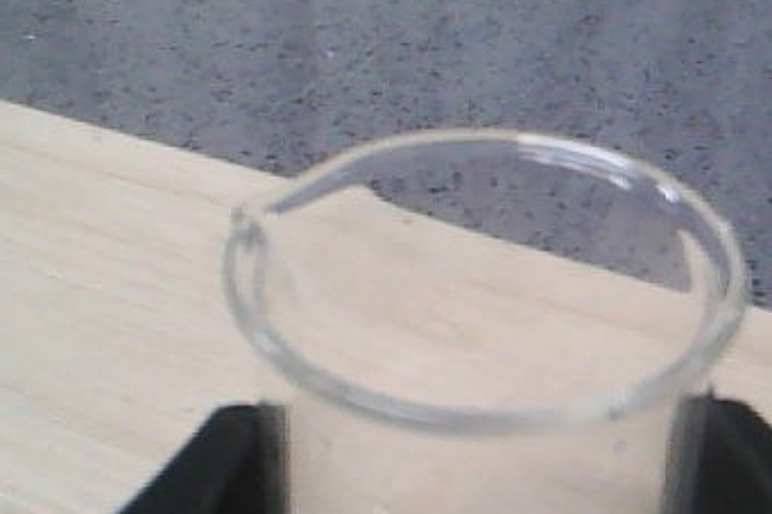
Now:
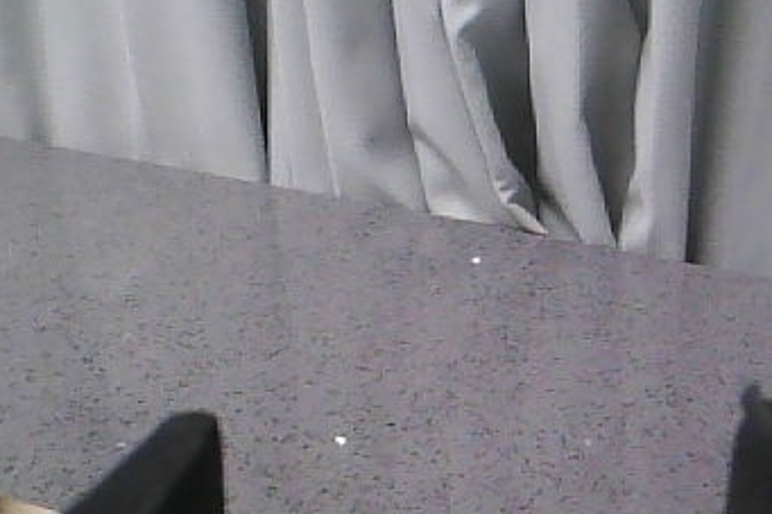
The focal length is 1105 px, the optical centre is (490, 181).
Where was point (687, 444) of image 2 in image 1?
out of view
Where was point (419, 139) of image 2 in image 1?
out of view
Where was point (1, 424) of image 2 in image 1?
out of view
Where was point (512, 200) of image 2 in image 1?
out of view
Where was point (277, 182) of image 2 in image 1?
out of view
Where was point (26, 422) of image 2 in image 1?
out of view
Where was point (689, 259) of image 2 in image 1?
out of view
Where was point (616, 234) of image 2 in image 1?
out of view
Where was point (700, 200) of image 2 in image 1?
out of view
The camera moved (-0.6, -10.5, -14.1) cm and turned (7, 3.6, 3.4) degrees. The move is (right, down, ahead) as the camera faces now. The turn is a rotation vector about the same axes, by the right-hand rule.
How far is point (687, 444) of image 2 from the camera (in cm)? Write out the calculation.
Match in image 1: out of view, so can't triangulate
Estimated depth ≈ 47.8 cm
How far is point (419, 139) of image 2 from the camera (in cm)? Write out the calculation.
Match in image 1: out of view, so can't triangulate
Estimated depth ≈ 69.5 cm
